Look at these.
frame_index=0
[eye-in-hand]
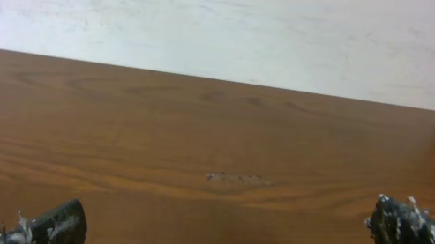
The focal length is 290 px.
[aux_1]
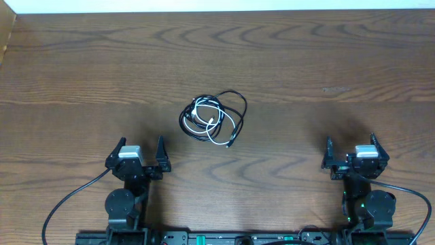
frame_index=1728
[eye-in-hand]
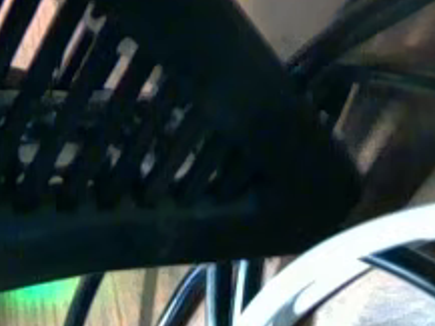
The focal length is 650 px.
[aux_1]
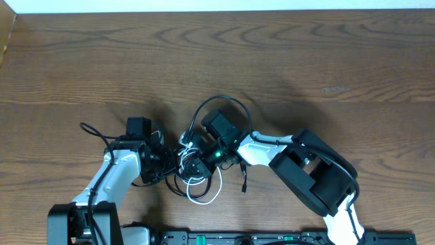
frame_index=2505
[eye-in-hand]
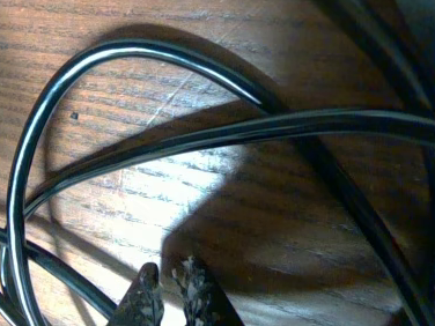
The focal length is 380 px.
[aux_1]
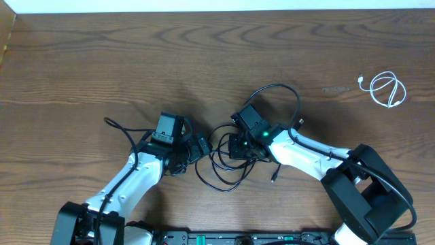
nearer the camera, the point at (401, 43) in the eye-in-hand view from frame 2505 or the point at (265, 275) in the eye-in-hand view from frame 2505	the point at (401, 43) in the eye-in-hand view from frame 2505
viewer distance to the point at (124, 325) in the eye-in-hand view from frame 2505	6.5 centimeters
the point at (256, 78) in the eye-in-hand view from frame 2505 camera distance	7.5 centimeters
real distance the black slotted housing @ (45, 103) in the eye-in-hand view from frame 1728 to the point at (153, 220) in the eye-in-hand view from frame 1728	2.0 centimeters
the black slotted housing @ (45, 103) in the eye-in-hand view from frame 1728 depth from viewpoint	6.7 centimeters
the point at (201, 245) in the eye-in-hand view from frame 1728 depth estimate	8.4 centimeters
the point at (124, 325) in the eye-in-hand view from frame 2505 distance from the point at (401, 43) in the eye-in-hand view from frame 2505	6.7 centimeters
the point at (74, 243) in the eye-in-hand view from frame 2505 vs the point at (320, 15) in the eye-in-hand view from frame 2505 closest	the point at (320, 15) in the eye-in-hand view from frame 2505
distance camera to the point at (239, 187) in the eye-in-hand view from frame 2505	8.4 centimeters
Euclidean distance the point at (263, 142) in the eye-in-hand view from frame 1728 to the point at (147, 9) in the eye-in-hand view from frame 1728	2.5 centimeters
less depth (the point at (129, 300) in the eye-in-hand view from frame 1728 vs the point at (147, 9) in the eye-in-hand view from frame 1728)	the point at (147, 9) in the eye-in-hand view from frame 1728
